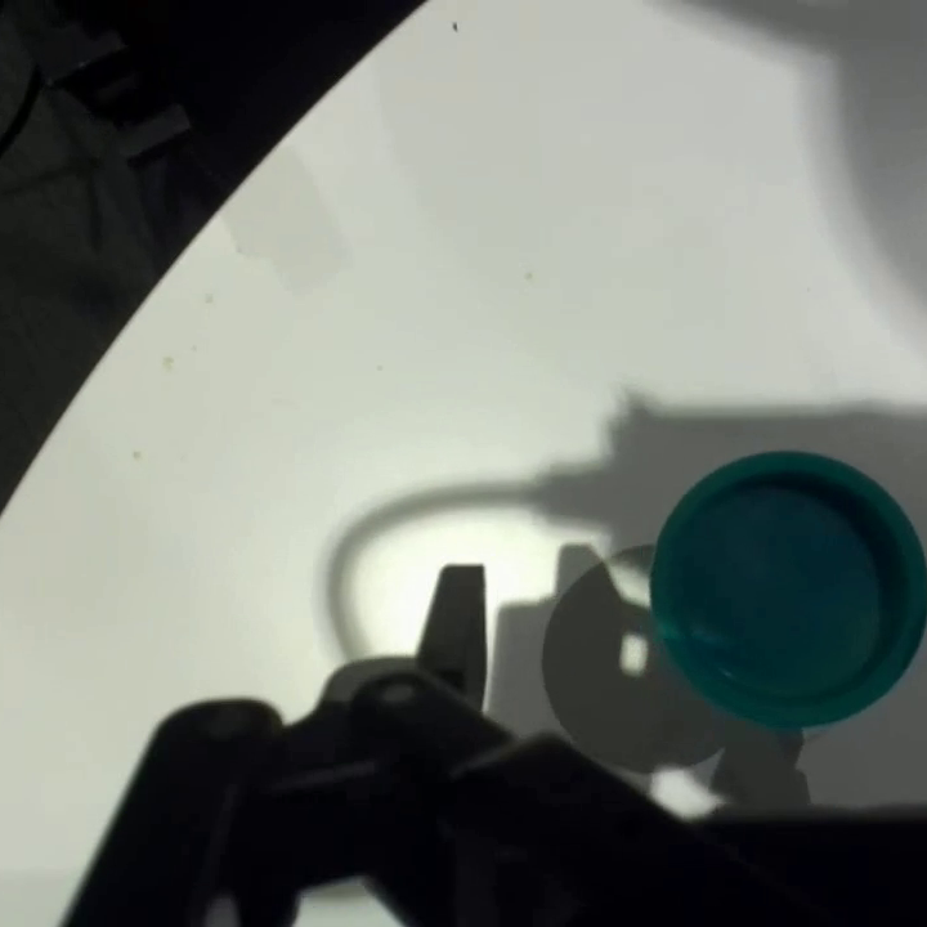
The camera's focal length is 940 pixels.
the teal-lidded tub measured width: 5.2 centimeters
sensor-to-teal-lidded tub distance: 18.2 centimeters
